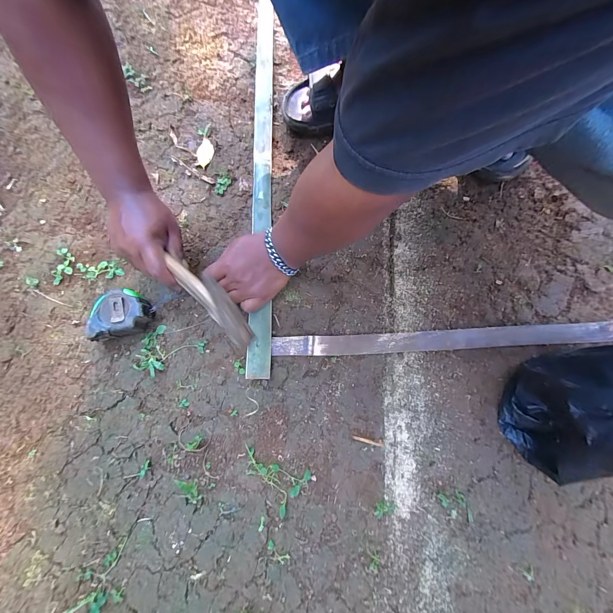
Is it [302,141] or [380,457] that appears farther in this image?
[302,141]

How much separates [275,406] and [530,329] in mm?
382

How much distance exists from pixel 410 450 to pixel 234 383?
25.9cm

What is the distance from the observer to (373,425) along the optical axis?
401mm

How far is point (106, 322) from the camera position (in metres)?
0.407

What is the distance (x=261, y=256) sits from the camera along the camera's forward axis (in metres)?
0.403

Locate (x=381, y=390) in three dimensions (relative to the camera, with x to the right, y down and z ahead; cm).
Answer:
(10.7, 12.0, 41.3)

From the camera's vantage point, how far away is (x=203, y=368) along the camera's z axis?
1.400 feet

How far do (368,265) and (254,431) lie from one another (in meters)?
0.300

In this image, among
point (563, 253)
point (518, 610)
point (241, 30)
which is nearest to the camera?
point (518, 610)

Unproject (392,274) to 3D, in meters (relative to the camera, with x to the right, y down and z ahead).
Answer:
(0.135, -0.050, 0.454)

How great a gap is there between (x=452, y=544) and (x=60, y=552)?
1.612 ft

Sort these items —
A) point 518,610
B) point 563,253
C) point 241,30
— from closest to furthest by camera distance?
point 518,610
point 563,253
point 241,30

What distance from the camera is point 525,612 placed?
34.5 cm

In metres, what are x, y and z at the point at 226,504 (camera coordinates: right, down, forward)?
(-0.105, 0.258, 0.379)

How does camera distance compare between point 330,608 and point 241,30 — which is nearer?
point 330,608

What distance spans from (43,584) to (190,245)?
473mm

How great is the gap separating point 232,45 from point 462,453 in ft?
2.781

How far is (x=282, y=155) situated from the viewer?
0.519 metres

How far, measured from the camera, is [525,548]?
361mm

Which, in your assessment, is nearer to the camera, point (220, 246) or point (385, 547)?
point (385, 547)

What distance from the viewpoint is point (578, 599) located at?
346 mm

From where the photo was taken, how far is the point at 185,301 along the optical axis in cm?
45.1
